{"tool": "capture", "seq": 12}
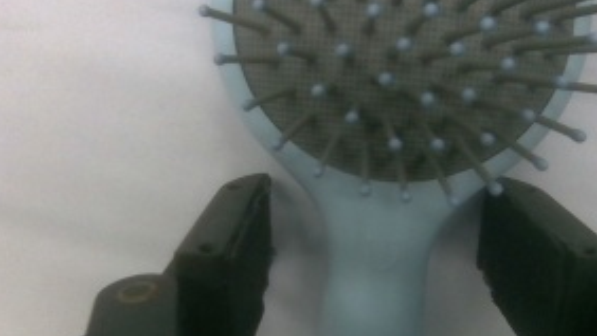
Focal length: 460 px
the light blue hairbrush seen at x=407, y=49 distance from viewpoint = 2.9 in
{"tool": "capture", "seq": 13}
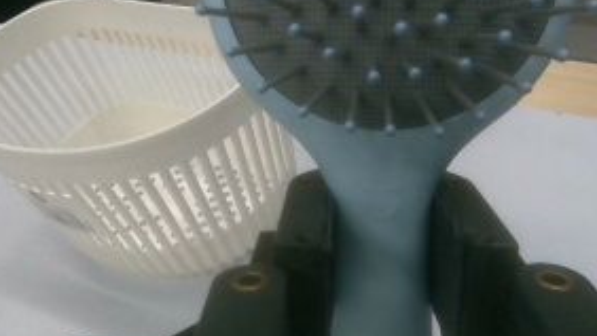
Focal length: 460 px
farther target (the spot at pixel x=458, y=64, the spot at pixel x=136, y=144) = The spot at pixel x=136, y=144
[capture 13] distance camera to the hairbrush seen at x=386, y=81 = 3.1 in
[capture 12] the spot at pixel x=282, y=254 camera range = 4.5 in
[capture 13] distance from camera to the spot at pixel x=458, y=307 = 2.9 in
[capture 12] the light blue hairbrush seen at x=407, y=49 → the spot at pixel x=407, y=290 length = 1.6 in
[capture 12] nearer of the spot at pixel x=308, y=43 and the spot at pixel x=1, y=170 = The spot at pixel x=308, y=43
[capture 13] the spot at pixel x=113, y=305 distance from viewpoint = 9.7 in
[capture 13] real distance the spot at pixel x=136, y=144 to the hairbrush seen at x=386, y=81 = 4.7 in
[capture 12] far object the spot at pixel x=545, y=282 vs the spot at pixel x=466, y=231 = The spot at pixel x=466, y=231
